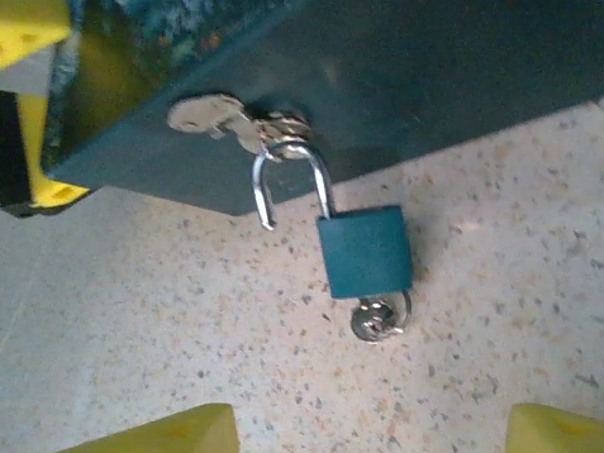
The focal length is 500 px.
How far must you still advance to be level with the small blue-bodied padlock?
[1] 2.2 inches
[2] 4.4 inches
[3] 1.1 inches
[4] 8.9 inches
Answer: [1]
Need to align with the small blue-bodied padlock: what's my horizontal and vertical correction?
Answer: 0.0 inches to the left; 0.4 inches up.
